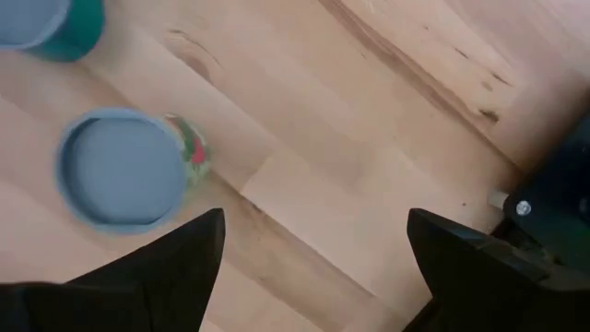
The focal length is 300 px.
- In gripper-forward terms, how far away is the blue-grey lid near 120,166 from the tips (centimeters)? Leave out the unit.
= 5
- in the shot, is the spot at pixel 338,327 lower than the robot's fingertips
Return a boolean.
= True
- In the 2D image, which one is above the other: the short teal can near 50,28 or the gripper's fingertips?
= The short teal can near 50,28
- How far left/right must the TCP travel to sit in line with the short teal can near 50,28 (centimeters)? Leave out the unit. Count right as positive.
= -14
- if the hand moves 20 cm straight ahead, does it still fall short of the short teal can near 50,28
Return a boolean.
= False
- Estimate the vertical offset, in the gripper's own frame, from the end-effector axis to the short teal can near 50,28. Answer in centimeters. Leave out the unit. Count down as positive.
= -7
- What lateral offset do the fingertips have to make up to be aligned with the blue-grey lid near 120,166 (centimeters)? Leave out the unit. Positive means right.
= -10
